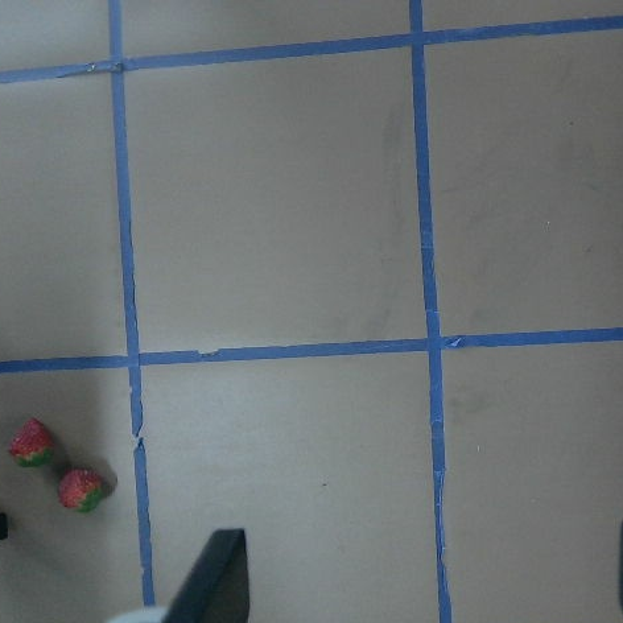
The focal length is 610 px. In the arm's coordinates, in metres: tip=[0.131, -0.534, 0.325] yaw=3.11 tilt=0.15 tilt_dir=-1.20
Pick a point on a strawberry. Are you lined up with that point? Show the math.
Strawberry: pixel (31, 448)
Where the gripper would land: (428, 404)
Gap right in the image ~ -0.310 m
Gap up in the image ~ -0.028 m
Image right, in the arm's axes = (cos(yaw), sin(yaw)) = (cos(3.11), sin(3.11)) = (-1.000, 0.032)
Image up, in the arm's axes = (-sin(yaw), cos(yaw)) = (-0.032, -1.000)
Move = gap right * image right + gap up * image up = -0.310 * (-1.000, 0.032) + (-0.028) * (-0.032, -1.000) = (0.311, 0.018) m
New position = tip + move = (0.131, -0.534) + (0.311, 0.018) = (0.442, -0.516) m
Length of the move = sqrt(0.311**2 + 0.018**2) = 0.312 m
Lined up (within 0.02 m)? 0.312 >= 0.02, so no
